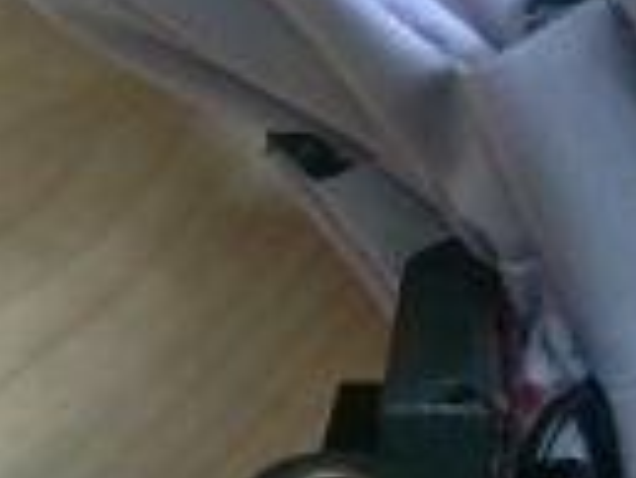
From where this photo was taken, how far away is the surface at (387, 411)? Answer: I'd estimate 79 mm.
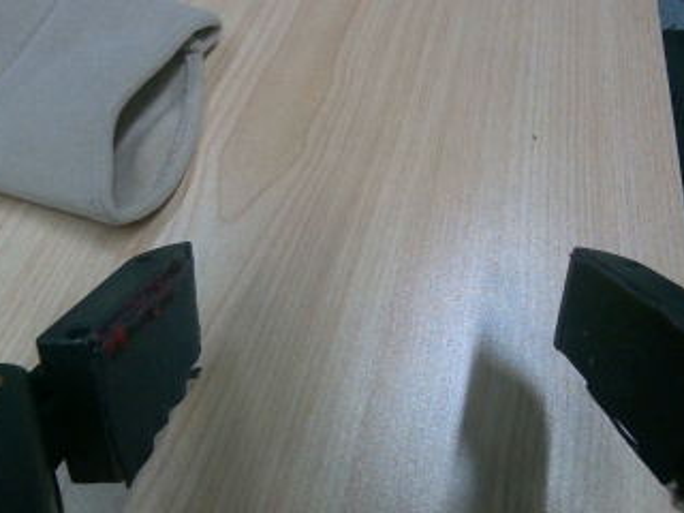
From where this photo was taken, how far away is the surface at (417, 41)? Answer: I'd estimate 171 mm.
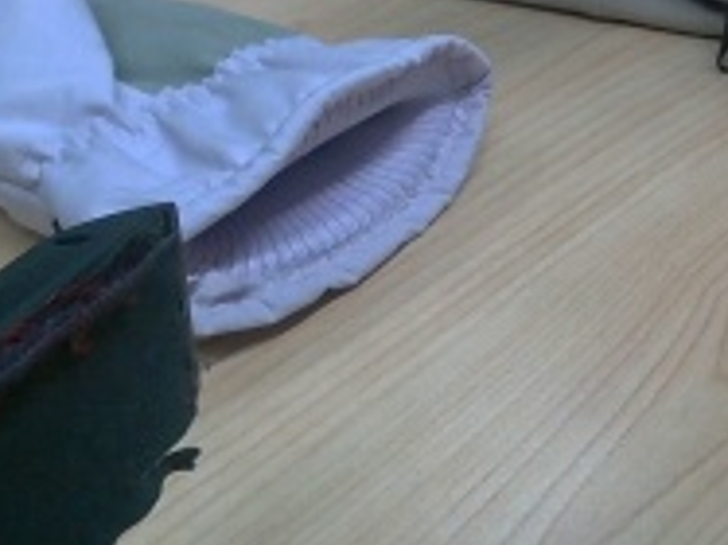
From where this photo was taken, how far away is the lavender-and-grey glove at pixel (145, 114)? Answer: I'd estimate 217 mm.
